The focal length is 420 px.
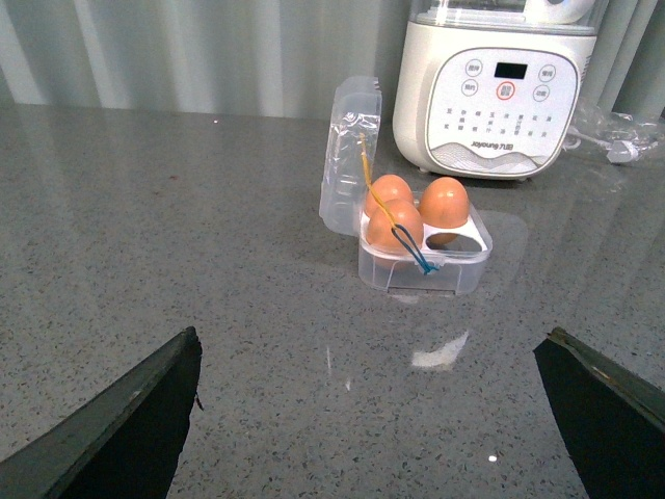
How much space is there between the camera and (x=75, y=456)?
6.1 centimetres

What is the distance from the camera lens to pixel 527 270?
35.1 centimetres

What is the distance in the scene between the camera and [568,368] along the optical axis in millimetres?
89

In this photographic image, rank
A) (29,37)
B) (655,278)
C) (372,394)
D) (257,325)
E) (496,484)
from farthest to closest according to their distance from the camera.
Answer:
1. (29,37)
2. (655,278)
3. (257,325)
4. (372,394)
5. (496,484)

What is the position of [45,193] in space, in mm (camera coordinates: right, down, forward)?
(-303, -65, 434)

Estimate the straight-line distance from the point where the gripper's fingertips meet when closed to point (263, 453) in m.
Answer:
0.13

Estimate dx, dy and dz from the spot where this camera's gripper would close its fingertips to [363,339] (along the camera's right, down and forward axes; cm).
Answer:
(1.1, 3.3, 16.9)

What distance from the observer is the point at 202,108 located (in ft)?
2.39

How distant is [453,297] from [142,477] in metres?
0.27

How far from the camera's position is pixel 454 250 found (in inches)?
12.93

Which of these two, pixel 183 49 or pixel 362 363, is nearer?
pixel 362 363

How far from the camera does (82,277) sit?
0.31m

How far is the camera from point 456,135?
45.6cm

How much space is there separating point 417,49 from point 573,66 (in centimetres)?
15.9

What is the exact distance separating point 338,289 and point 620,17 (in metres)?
0.64

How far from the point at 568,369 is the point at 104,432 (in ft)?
0.30

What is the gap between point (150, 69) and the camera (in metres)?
0.70

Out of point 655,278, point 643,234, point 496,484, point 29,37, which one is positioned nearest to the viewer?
point 496,484

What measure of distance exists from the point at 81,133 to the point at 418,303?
57.0 centimetres

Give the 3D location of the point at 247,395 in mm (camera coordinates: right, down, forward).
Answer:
(-47, 78, 230)

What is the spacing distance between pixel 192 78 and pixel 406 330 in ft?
2.04

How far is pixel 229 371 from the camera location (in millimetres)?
243

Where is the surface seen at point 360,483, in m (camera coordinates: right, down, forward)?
(0.013, 0.106, 0.191)

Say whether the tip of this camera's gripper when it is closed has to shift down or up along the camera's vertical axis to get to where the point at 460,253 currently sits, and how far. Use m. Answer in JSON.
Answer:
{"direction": "up", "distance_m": 0.023}

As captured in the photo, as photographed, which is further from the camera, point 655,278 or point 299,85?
point 299,85

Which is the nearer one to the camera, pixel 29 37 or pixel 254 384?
pixel 254 384

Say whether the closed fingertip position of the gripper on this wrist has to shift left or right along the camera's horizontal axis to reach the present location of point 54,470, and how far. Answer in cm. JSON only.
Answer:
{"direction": "left", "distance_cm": 4.8}
